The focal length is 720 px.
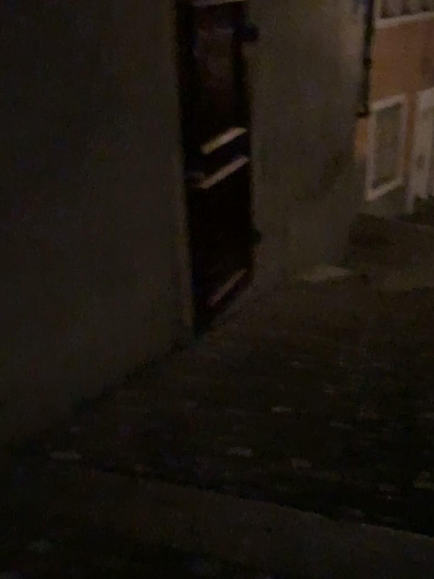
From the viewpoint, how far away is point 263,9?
15.0 feet

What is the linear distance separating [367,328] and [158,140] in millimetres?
1916

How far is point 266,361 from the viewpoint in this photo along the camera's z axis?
3.90 metres

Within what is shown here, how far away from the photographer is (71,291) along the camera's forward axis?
9.89ft

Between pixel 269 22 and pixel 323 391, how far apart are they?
2.54 meters

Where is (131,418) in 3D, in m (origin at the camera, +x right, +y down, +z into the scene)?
(-0.37, 0.56, 3.10)

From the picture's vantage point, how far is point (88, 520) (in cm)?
222

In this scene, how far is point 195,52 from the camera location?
380cm

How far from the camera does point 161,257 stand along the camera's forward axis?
3.79 metres

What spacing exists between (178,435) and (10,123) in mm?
1365

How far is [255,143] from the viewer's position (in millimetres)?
4880

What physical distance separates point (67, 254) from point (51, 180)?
325 mm

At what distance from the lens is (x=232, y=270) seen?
4.67 metres

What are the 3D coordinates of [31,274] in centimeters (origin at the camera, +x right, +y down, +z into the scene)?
(-70, -6, 274)

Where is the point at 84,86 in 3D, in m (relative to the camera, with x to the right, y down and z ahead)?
(-0.53, -0.81, 2.91)

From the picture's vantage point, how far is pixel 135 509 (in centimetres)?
228
